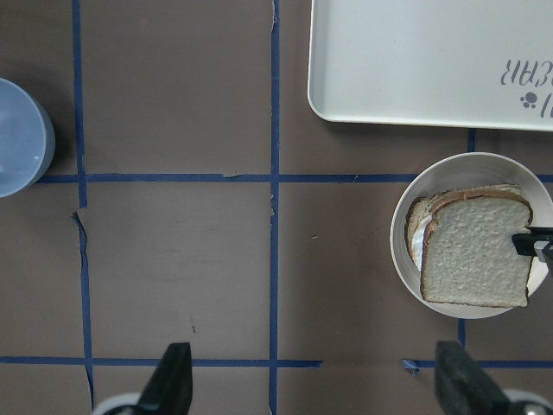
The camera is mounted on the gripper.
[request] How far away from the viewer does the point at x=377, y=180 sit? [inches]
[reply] About 19.5 in.
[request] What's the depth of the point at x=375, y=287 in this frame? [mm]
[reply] About 508 mm.
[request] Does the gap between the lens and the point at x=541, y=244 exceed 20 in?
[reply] Nope.
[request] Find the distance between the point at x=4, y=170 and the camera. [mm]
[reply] About 491 mm.
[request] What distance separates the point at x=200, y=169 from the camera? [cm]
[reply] About 49.7 cm.
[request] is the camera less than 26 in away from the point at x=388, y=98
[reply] Yep.
